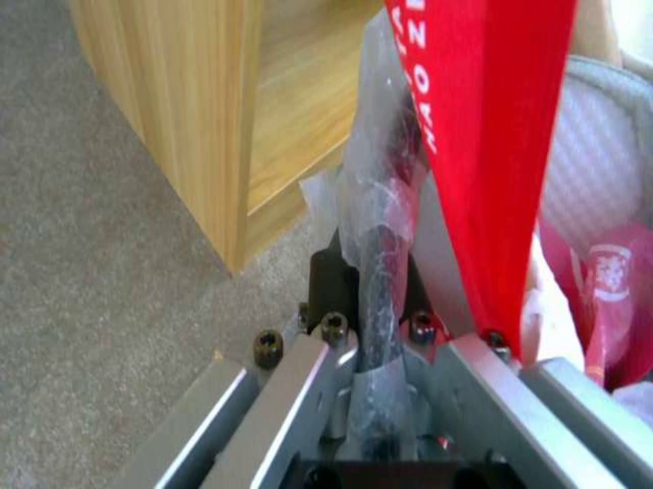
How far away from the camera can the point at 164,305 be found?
40.2 centimetres

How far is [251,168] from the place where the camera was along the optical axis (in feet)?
1.330

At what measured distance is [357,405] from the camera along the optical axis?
0.320ft

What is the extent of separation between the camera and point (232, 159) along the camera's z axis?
0.313 meters

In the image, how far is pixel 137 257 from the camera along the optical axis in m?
0.418

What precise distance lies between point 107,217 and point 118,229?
0.021 meters

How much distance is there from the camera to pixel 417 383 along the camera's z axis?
0.100m

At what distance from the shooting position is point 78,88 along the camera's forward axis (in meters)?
0.506

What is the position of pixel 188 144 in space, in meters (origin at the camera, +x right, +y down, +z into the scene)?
(-0.154, -0.087, 0.371)

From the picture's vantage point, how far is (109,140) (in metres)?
0.480

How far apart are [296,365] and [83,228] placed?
45.1 cm

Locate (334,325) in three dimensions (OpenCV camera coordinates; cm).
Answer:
(0.3, 1.8, 10.3)

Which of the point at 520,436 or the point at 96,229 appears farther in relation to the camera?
the point at 96,229

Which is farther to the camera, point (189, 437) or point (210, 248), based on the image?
point (210, 248)

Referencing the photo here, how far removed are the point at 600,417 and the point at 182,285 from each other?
42.3cm

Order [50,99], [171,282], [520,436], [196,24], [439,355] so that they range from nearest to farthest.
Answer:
1. [520,436]
2. [439,355]
3. [196,24]
4. [171,282]
5. [50,99]

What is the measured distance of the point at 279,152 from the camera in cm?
42.6

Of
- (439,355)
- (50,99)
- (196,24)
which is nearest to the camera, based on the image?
(439,355)

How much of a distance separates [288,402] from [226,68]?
0.773 ft

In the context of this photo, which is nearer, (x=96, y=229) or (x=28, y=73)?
(x=96, y=229)

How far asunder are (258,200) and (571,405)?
1.145 feet

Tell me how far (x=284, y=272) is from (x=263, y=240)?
0.149ft

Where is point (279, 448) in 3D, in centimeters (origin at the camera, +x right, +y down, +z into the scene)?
(-0.9, 3.0, 6.5)
